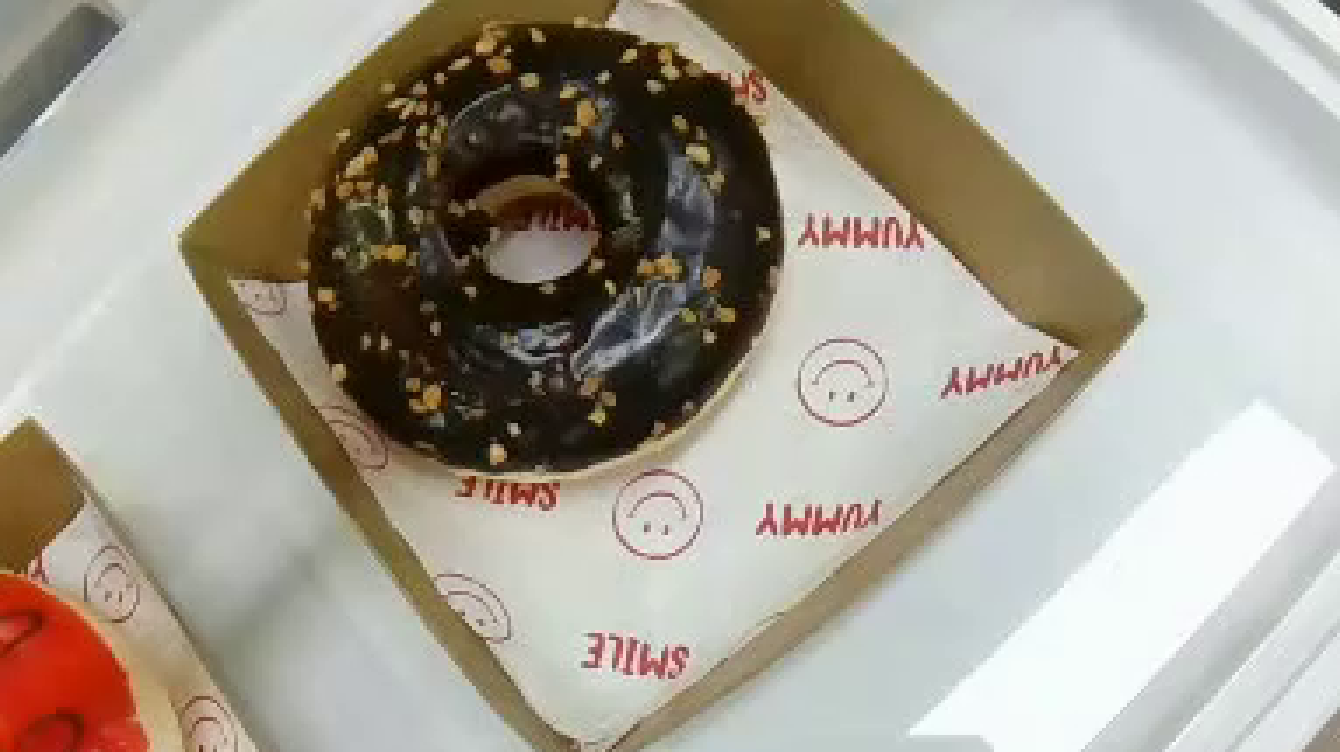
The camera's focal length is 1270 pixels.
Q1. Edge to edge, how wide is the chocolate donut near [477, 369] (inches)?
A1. about 3.6 in

